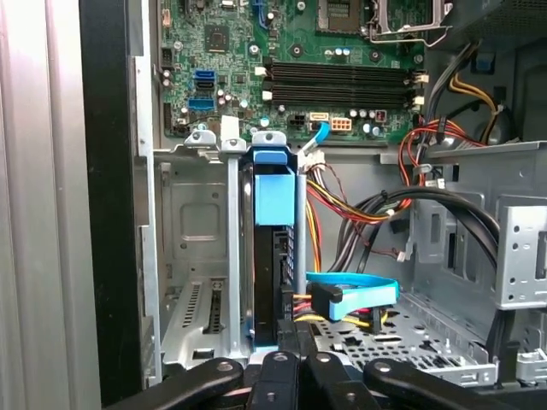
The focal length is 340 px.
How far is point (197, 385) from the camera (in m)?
0.10
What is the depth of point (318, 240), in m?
0.28
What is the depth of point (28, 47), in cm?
29.4
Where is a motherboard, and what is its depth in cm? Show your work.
Pixel: (287, 66)
Opposite edges: (161, 72), (420, 72)
Size in the image = 420 - 161 = 259 px
True size: about 23.6 cm
Distance = focal length * true size / size in the image = 340 * 23.6 / 259 = 31.0 cm
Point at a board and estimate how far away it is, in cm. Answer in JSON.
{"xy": [225, 40], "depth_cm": 29.9}
